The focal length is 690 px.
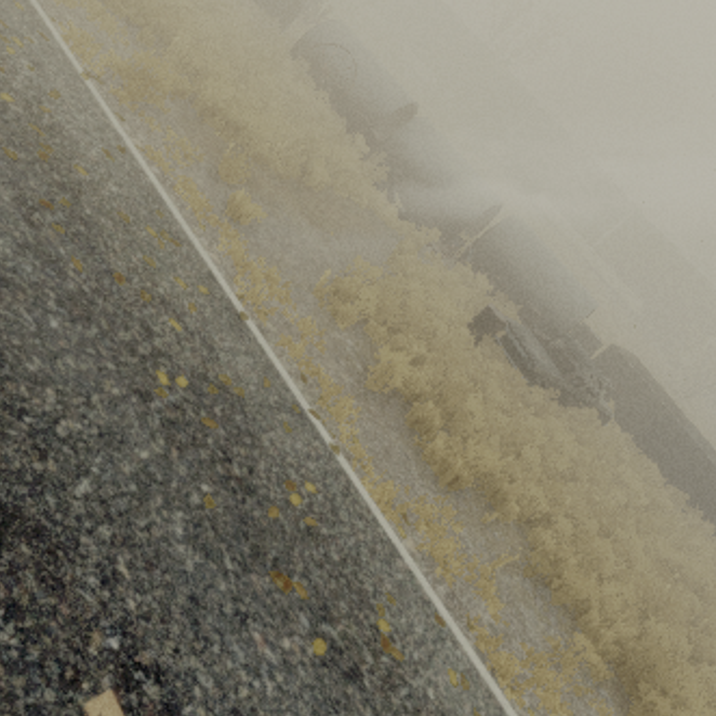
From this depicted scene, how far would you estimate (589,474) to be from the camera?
13426 millimetres

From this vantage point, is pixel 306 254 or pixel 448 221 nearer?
pixel 306 254

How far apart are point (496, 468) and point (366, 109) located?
13522 mm

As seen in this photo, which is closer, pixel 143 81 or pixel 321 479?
pixel 321 479

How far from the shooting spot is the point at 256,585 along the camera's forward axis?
514 cm

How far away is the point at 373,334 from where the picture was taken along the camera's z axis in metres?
10.5

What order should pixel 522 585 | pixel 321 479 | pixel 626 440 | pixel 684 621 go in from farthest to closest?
pixel 626 440
pixel 684 621
pixel 522 585
pixel 321 479

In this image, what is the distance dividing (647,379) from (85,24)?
19119mm

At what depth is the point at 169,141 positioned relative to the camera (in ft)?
32.0

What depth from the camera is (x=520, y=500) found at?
1019 cm

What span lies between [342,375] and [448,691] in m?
3.94

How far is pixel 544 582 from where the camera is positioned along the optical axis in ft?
30.5

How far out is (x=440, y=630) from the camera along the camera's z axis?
259 inches

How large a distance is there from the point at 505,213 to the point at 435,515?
90.9ft

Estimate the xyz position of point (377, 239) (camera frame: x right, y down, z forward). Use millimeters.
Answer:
(470, -2691, 15034)

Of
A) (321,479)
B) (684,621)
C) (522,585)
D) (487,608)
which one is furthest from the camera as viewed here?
(684,621)

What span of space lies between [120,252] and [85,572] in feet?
10.9

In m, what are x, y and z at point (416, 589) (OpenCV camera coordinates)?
(0.57, 2.10, 6.73)

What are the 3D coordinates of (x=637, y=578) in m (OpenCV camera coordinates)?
(4.50, 3.45, 11.29)

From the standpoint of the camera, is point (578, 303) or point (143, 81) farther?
point (578, 303)

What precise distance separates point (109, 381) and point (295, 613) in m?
2.17
